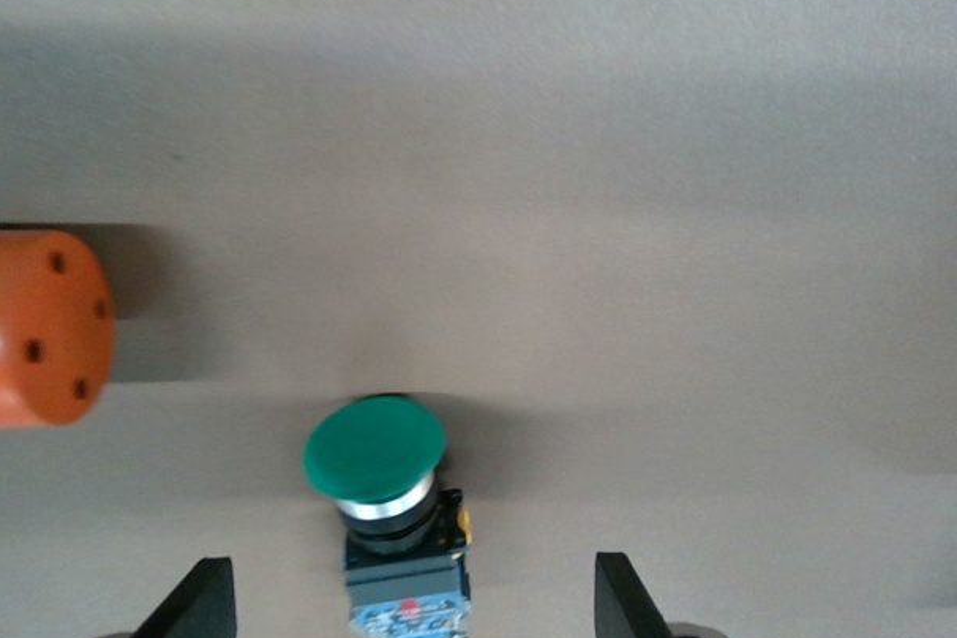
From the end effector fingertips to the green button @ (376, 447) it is 3 cm.
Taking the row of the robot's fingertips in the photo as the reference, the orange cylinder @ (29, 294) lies above it.
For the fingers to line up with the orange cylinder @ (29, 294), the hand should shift 8 cm to the left.
